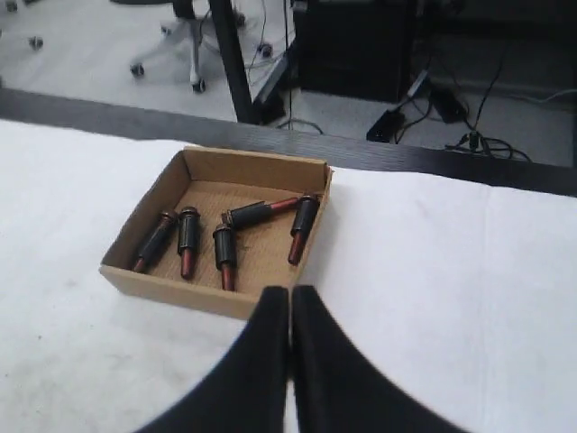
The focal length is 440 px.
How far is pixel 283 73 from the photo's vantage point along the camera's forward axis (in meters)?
1.769

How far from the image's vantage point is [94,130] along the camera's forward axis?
555 millimetres

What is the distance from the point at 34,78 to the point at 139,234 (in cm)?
205.4

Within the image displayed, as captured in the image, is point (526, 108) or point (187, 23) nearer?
point (526, 108)

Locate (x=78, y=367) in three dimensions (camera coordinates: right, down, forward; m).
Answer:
(-0.162, 0.132, 0.342)

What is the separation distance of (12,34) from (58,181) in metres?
2.459

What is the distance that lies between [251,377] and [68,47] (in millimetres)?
2561

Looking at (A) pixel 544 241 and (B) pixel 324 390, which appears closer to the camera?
(B) pixel 324 390

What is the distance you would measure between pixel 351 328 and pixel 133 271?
0.190 metres

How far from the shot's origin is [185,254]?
15.33 inches

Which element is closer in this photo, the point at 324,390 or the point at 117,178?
the point at 324,390

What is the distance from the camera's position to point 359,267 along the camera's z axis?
1.227 ft

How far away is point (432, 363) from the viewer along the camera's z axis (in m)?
0.313

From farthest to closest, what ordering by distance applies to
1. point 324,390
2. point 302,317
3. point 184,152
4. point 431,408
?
point 184,152 → point 431,408 → point 302,317 → point 324,390

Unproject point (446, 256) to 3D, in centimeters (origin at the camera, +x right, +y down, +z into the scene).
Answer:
(13.1, 5.1, 37.2)

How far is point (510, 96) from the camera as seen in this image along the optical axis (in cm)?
159.3

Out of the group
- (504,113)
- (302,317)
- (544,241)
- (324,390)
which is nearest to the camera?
(324,390)

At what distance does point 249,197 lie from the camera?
1.444 ft

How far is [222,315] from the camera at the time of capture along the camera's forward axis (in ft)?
1.167

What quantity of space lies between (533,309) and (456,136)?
1.267 metres

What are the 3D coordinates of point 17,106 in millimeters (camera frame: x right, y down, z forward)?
(-375, -122, 612)

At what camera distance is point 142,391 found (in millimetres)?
323

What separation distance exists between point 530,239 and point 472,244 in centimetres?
4.7
